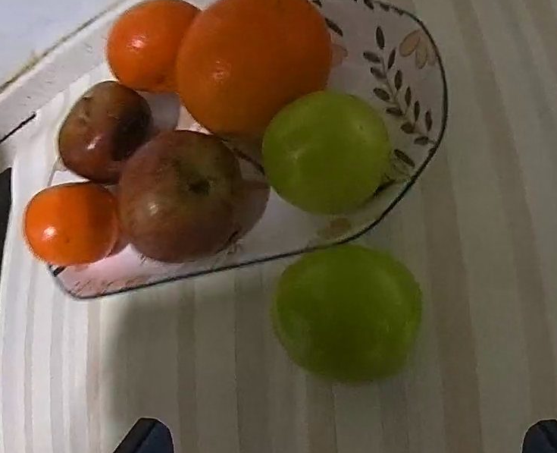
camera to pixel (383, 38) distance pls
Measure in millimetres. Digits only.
240
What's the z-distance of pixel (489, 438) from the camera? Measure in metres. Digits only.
0.167
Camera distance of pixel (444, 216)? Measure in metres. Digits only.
0.209
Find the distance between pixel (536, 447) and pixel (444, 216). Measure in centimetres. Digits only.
13.7
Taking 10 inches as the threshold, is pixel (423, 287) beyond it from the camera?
no
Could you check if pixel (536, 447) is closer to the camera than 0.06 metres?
no
